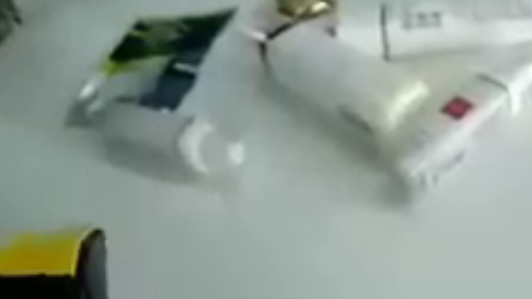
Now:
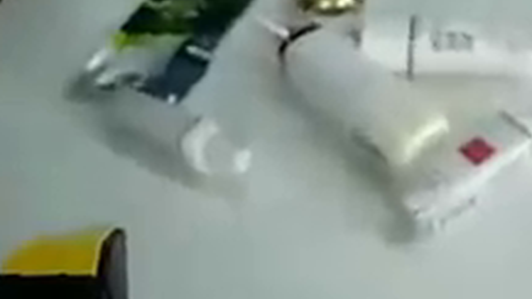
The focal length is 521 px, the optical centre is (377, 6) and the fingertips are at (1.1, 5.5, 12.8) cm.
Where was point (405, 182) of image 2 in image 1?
[393, 149]
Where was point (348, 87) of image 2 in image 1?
[329, 71]
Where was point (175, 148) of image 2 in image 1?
[171, 149]
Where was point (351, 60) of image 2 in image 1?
[330, 46]
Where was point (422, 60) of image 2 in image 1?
[396, 43]
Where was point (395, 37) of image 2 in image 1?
[369, 25]
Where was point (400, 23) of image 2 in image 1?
[372, 11]
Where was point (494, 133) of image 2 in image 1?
[471, 91]
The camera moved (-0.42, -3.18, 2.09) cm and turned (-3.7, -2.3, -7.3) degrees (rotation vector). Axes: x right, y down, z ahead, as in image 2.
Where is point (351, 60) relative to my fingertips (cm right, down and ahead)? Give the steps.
In image 1: (330, 46)
Lens distortion: small
With the camera's turn undone = (330, 46) rotated by (3.7, 2.3, 7.3) degrees = (349, 7)
Disparity in y = 7 - 60 = -53 px
Pixels from centre = 7 - 6 = 1 px
Depth = (focal length · move down - pixels from centre · move ahead) / disparity = (521 · (-3.18) - 1 · 2.09) / (-53) = (-1656.78 - 2.09) / (-53) = -1658.87 / (-53) = 31.3 cm
Right of the camera = (x - centre x) · depth / focal length = (351 - 377) · 31.3 / 521 = -1.6 cm
Down from the camera = (y - centre y) · depth / focal length = (60 - 6) · 31.3 / 521 = 3.2 cm
Offset = (right, down, depth) - fingertips = (-1.6, 3.2, 31.3) - (1.1, 5.5, 12.8) = (-2.7, -2.3, 18.5) cm
Between the fingers? no
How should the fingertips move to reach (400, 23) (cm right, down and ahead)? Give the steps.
In image 1: (372, 11)
Lens distortion: small
With the camera's turn undone = (372, 11) rotated by (3.7, 2.3, 7.3) degrees = (394, -22)
Disparity in y = -22 - 23 = -45 px
Pixels from centre = -22 - 6 = -28 px
Depth = (focal length · move down - pixels from centre · move ahead) / disparity = (521 · (-3.18) - (-28) · 2.09) / (-45) = (-1656.78 - (-58.52)) / (-45) = -1598.26 / (-45) = 35.5 cm
Right of the camera = (x - centre x) · depth / focal length = (400 - 377) · 35.5 / 521 = 1.6 cm
Down from the camera = (y - centre y) · depth / focal length = (23 - 6) · 35.5 / 521 = 1.2 cm
Offset = (right, down, depth) - fingertips = (1.6, 1.2, 35.5) - (1.1, 5.5, 12.8) = (0.5, -4.3, 22.7) cm
Between the fingers? no
